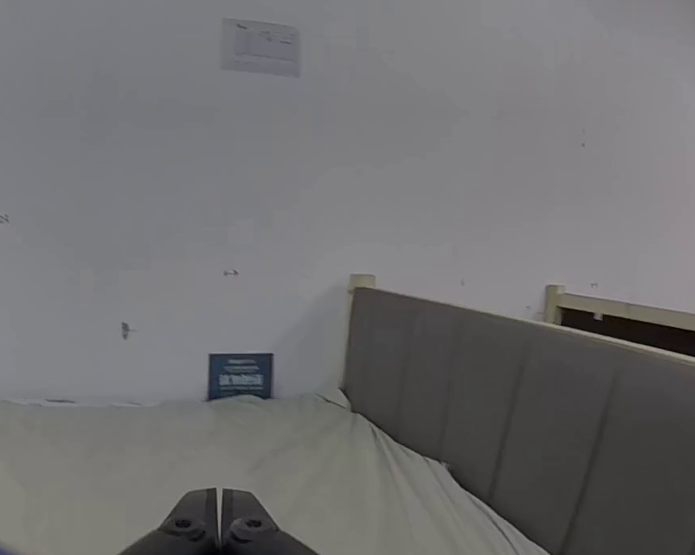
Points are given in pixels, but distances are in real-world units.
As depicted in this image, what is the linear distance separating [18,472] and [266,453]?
1.460 ft

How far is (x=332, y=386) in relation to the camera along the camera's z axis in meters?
1.187

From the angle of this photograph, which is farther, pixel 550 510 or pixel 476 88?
pixel 476 88

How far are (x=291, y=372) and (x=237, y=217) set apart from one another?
1.473ft

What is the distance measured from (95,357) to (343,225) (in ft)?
2.486

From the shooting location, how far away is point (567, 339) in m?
0.550

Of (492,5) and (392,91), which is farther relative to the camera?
(492,5)

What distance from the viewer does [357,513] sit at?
605 mm

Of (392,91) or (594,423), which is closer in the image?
(594,423)

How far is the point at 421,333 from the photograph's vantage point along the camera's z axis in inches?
34.18

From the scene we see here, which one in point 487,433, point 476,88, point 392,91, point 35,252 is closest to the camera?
point 487,433

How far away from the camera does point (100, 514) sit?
0.506m

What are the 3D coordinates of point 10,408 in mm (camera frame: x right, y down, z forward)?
(-759, 307, 810)

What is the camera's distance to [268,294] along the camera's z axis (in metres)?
1.195

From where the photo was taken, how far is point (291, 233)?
3.977 feet

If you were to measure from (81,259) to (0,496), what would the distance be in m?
0.656

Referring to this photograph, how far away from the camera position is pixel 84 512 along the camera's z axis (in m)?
0.499

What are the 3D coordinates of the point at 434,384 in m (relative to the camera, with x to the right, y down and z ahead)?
(0.160, 0.185, 0.796)

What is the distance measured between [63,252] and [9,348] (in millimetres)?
293

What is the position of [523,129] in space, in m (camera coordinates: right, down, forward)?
(0.654, -0.522, 1.542)

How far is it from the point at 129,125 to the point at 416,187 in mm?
833

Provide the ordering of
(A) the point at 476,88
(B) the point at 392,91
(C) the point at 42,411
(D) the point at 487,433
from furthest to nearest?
1. (A) the point at 476,88
2. (B) the point at 392,91
3. (C) the point at 42,411
4. (D) the point at 487,433

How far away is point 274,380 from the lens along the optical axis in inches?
47.81
